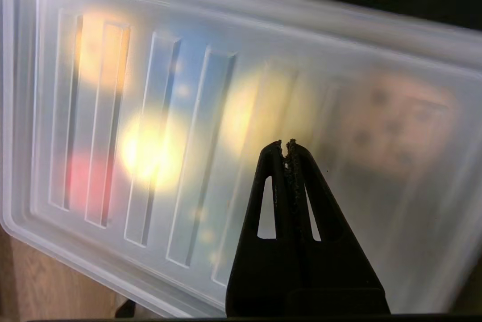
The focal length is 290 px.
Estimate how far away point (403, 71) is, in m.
0.13
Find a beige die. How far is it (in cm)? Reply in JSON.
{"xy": [399, 112], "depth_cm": 13.0}
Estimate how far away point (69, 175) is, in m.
0.19
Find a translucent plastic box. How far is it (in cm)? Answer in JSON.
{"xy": [153, 87], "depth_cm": 15.9}
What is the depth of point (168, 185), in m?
0.17
